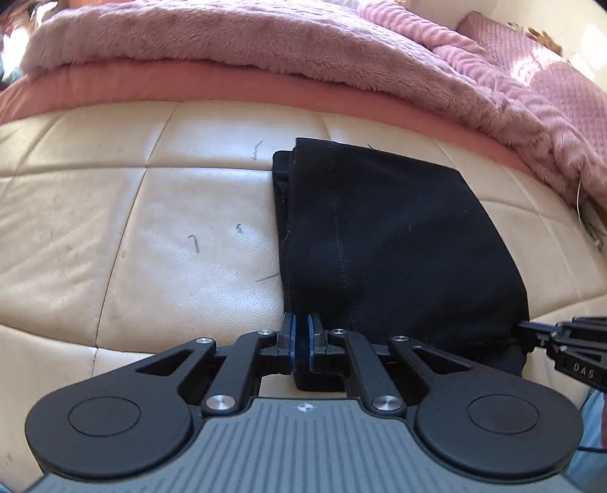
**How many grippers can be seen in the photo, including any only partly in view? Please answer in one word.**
Two

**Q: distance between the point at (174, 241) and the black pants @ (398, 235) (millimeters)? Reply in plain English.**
roughly 166 mm

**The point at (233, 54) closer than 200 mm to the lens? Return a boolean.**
False

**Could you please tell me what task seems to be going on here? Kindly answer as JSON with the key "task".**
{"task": "folding a black garment"}

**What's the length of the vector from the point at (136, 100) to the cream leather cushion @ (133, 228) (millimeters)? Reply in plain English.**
Straight line: 252 mm.

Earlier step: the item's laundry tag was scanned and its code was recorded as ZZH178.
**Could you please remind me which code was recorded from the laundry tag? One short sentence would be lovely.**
The recorded laundry tag code was ZZH178.

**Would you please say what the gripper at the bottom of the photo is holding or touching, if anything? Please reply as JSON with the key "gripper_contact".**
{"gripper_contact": "black fabric"}

